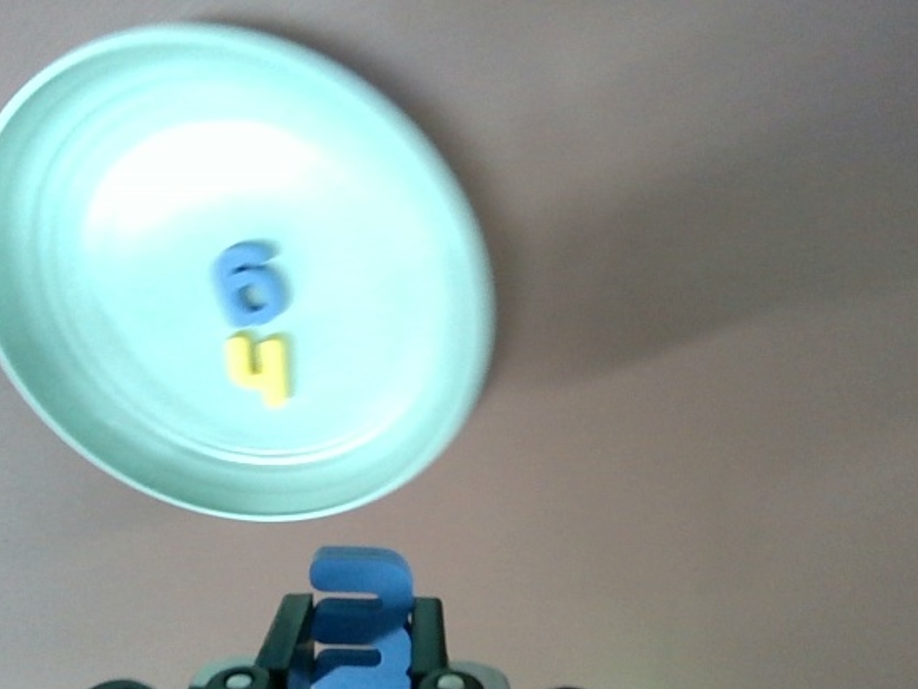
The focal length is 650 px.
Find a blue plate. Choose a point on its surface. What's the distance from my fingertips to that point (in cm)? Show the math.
Where the fingertips would meet: pixel (360, 653), depth ≈ 16.4 cm
Blue plate: pixel (226, 266), depth ≈ 25.1 cm
Forward = object depth − fingertip depth = 25.1 − 16.4 = 8.7 cm
Right of the fingertips ≈ -5.8 cm
Down from the fingertips ≈ -11.7 cm
Distance = √(forward² + right² + down²) = √(8.7² + (-5.8)² + (-11.7)²) = 15.7 cm
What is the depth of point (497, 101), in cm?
22.2
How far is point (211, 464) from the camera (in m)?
0.306
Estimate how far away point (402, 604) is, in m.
0.148
